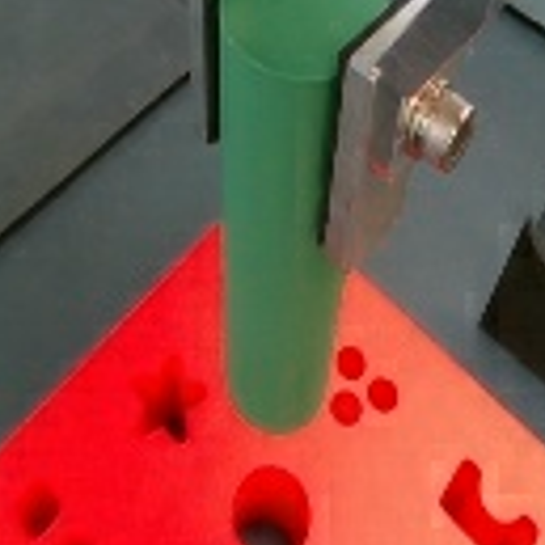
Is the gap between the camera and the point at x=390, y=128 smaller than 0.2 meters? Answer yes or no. Yes
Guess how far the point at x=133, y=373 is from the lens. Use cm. About 32.1 centimeters
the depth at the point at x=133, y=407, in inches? About 12.3 inches
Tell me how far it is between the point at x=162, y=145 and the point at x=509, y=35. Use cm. About 29.8 centimeters
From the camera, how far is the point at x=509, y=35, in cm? About 55.4 centimeters
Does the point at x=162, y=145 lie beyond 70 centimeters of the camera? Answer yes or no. No
